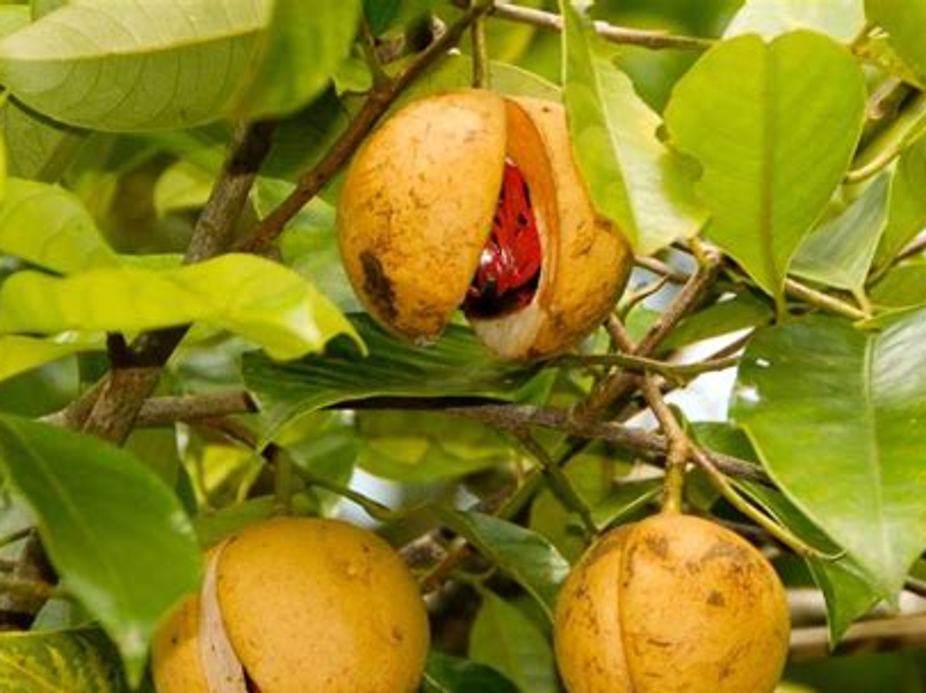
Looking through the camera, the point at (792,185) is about 0.807 metres away.
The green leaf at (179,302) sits 0.718 metres from the camera.
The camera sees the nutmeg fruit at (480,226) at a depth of 0.778 metres.
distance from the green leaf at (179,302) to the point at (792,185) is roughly 0.166 metres
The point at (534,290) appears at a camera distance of 0.823 metres.
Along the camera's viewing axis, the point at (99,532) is 0.715 metres out.
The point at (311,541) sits 0.813 metres from the camera.
